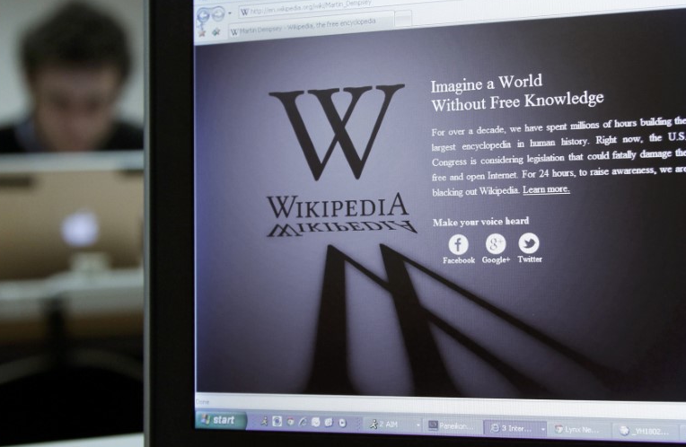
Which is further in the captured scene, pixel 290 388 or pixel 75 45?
pixel 75 45

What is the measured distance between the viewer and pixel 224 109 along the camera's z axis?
494mm

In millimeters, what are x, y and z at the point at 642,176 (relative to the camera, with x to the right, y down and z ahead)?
(204, -32, 429)

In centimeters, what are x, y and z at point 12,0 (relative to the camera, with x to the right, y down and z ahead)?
(-194, -130, 369)

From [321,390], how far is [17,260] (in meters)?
2.58

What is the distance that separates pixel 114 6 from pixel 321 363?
149 inches

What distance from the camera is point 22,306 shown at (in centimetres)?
243

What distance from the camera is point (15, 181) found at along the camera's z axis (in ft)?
7.94

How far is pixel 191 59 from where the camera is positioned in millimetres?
499

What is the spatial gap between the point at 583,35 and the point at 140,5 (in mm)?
3665

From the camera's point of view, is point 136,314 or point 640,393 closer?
point 640,393

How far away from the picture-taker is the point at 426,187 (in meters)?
0.46

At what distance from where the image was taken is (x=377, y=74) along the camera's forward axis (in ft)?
1.55

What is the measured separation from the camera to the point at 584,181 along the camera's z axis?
0.44 metres

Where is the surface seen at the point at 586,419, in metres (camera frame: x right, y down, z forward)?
(0.16, 0.13, 0.42)

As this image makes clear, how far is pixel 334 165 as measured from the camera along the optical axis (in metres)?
0.47

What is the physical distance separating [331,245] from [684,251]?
0.79 feet

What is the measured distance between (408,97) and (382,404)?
22 centimetres

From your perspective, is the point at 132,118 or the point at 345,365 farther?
the point at 132,118

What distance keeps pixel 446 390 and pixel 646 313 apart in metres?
0.14

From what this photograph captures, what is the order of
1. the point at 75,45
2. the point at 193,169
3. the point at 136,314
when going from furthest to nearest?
the point at 75,45
the point at 136,314
the point at 193,169

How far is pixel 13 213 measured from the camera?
2.45 m

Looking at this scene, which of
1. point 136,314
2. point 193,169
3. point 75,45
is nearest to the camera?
point 193,169
